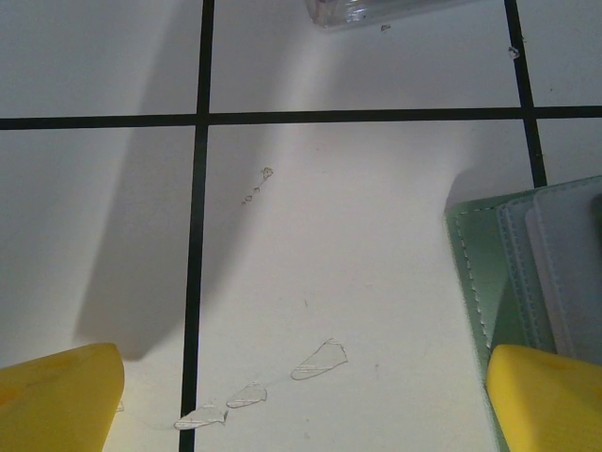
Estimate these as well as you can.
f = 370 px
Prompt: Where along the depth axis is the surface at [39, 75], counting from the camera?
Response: approx. 11.9cm

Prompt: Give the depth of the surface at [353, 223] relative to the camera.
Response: approx. 10.6cm

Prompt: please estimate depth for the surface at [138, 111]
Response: approx. 11.5cm

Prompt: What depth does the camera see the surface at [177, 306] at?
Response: approx. 10.2cm

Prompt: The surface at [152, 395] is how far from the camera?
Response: approx. 9.7cm

